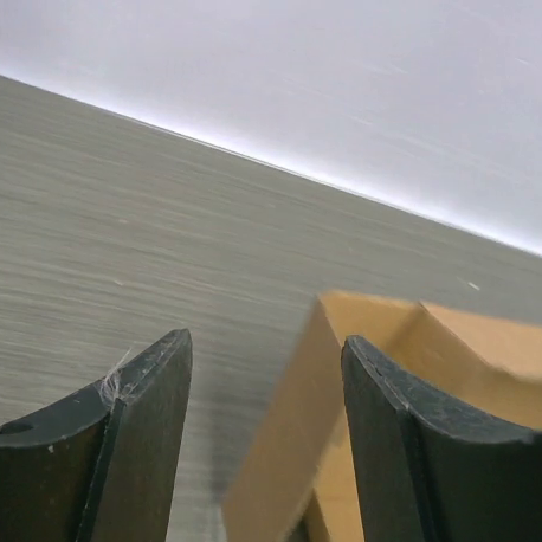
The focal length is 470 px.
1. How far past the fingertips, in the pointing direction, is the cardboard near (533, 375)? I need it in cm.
2.8 centimetres.
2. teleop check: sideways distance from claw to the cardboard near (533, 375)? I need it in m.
0.131 metres right.
